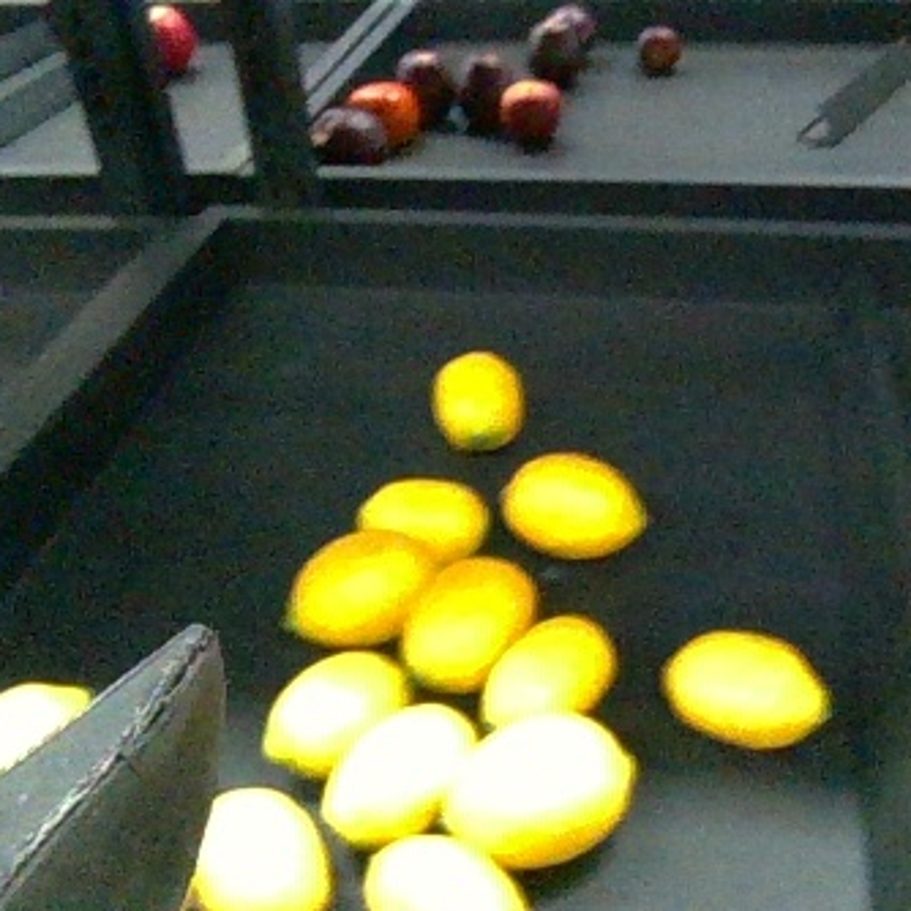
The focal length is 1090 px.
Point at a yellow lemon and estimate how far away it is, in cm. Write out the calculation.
Pixel: (568, 505)
Endpoints: (503, 505), (642, 505)
Apparent span = 642 - 503 = 139 px
Real span ≈ 8.9 cm
Distance from the camera = focal length × real span / apparent span = 1090 × 8.9 / 139 = 69.8 cm
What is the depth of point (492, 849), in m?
0.490
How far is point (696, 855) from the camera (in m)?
0.517
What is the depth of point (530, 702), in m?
0.552
